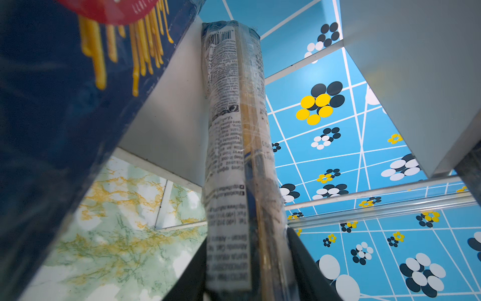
Q1. Estimate the sideways and vertical offset of the blue box at (52, 117) from the gripper's line of sight. In meters, please.
A1. left 0.046 and up 0.074

